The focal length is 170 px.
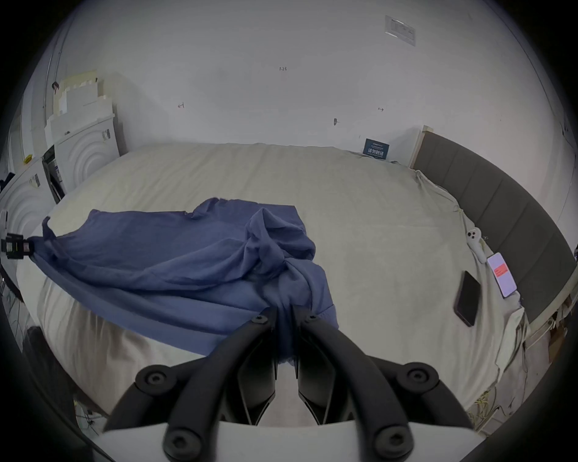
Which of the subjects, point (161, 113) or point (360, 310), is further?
point (161, 113)

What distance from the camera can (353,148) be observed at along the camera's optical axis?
98.6cm

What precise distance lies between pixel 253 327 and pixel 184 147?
1056 mm

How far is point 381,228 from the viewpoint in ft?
1.290

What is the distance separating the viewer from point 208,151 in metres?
0.730

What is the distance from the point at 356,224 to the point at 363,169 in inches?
17.09

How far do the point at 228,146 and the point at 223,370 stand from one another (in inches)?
37.92

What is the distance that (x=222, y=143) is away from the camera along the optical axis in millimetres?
971

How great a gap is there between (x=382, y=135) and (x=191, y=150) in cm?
113.3

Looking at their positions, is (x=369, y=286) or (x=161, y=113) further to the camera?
(x=161, y=113)

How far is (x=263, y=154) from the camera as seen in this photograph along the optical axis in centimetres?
72.2

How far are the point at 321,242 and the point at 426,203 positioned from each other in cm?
51.4

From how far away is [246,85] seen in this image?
0.749m

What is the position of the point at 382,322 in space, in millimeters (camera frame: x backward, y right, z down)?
(-225, 148, 145)

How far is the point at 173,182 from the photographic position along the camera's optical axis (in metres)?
0.468

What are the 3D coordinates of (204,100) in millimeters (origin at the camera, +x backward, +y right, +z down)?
(-782, -515, -796)

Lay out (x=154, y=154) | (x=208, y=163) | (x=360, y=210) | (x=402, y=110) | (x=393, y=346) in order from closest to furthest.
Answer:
1. (x=393, y=346)
2. (x=360, y=210)
3. (x=208, y=163)
4. (x=154, y=154)
5. (x=402, y=110)

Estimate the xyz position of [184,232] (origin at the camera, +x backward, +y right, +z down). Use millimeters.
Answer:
(-300, -202, 3)

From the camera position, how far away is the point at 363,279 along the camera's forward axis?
11.14 inches

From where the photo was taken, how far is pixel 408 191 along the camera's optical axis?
0.584 metres

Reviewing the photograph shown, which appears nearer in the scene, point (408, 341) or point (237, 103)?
point (408, 341)

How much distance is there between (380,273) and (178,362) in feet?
1.184

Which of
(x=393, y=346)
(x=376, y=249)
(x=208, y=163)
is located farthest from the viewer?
(x=208, y=163)
